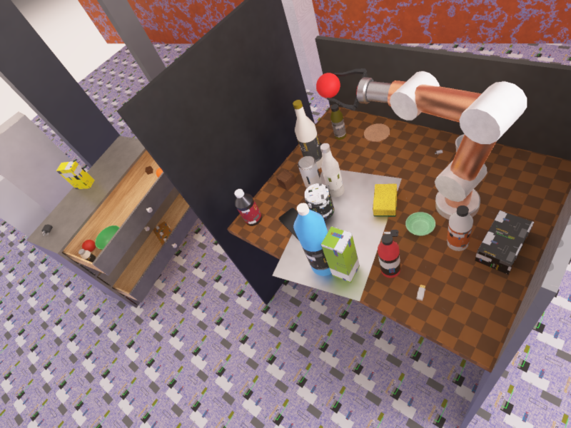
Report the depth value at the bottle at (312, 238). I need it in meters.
Approx. 1.05 m.

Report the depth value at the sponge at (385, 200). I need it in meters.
Approx. 1.28 m.

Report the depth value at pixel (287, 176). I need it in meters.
Approx. 1.46 m.

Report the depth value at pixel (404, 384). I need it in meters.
Approx. 1.78 m.

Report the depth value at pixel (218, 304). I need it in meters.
Approx. 2.31 m.

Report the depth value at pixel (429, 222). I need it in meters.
Approx. 1.22 m.

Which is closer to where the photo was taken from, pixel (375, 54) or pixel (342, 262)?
Pixel (342, 262).

